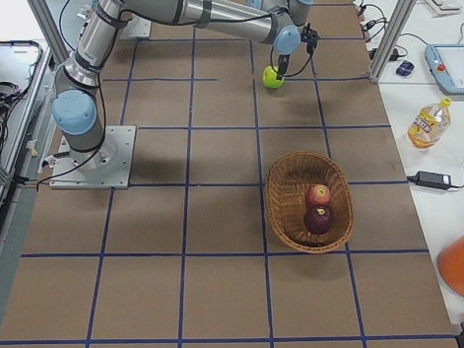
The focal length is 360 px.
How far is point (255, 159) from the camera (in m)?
1.228
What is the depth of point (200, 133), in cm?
128.6
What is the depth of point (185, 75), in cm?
143.2
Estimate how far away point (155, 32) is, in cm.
156.0
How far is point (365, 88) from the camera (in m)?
1.388
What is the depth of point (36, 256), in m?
1.059
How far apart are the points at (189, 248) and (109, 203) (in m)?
0.302
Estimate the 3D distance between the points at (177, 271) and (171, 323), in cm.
14.4
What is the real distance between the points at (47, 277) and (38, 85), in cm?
175.2
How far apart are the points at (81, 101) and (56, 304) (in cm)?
57.0
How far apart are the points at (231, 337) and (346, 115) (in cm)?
87.6
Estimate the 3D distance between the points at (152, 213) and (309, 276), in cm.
50.8
